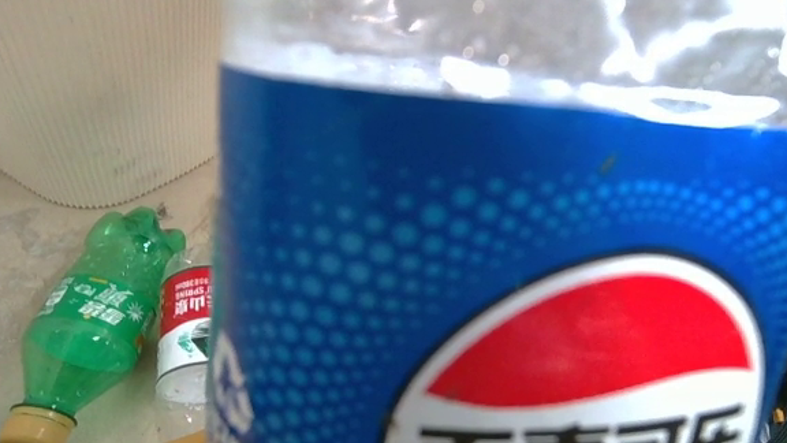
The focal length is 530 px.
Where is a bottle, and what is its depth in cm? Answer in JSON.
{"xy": [82, 339], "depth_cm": 29.8}
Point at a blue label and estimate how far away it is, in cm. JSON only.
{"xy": [507, 326], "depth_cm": 4.8}
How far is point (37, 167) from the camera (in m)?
0.39
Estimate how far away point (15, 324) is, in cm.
34.9
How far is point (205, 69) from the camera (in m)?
0.41
